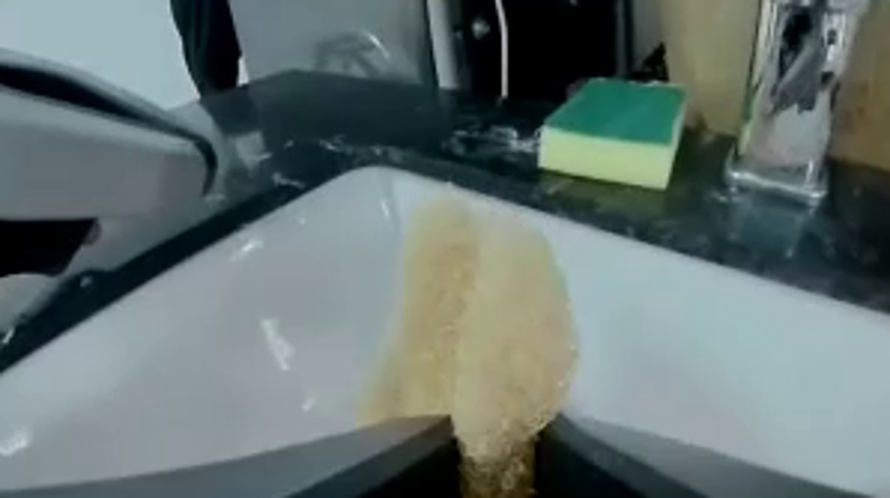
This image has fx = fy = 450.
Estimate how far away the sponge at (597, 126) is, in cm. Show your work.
True span ≈ 6.0 cm
Endpoints: (550, 118), (677, 140)
Apparent span = √((677 − 550)² + (140 − 118)²) = 129 px
Depth = focal length × true span ÷ apparent span = 450 × 6.0 ÷ 129 = 20.9 cm
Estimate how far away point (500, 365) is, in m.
0.097
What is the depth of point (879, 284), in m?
0.137
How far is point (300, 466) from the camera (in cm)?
7.1
